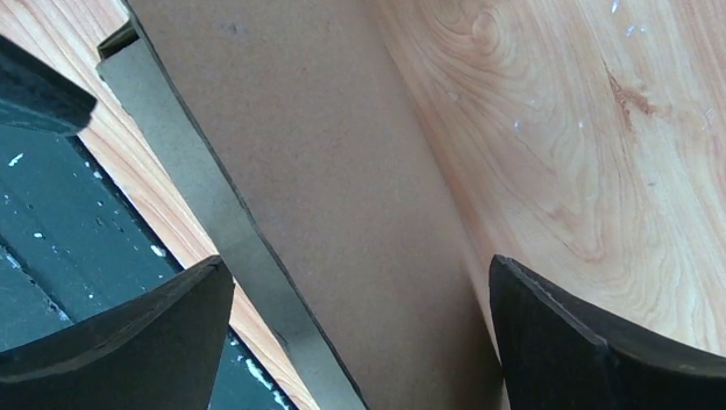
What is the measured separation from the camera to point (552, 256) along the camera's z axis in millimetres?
221

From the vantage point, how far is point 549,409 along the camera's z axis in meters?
0.097

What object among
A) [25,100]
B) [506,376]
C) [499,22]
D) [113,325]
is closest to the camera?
[25,100]

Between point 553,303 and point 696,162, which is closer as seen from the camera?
point 553,303

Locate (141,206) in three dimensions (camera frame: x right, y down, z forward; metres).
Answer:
(-0.099, 0.000, 0.221)

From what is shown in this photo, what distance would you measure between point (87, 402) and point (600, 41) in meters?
0.195

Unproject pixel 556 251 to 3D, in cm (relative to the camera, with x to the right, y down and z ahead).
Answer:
(8.5, 2.0, 21.9)

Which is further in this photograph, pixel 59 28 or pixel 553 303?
pixel 59 28

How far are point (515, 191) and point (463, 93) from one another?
0.047 m

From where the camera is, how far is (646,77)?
191 mm

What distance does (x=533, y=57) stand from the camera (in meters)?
0.190

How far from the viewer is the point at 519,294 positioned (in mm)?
115

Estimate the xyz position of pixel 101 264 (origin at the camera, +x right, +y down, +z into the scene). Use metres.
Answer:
(-0.122, 0.028, 0.232)

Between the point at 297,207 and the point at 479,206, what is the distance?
0.144 m

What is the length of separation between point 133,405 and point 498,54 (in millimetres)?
167

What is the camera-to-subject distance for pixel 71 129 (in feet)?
0.235

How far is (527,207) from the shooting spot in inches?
8.38

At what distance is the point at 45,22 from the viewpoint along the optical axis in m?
0.194

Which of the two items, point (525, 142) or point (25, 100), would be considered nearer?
point (25, 100)

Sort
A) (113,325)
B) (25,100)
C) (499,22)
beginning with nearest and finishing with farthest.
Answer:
(25,100) → (113,325) → (499,22)

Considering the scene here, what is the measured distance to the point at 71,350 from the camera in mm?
78

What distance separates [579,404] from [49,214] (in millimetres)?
229

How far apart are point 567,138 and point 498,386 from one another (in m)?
0.104
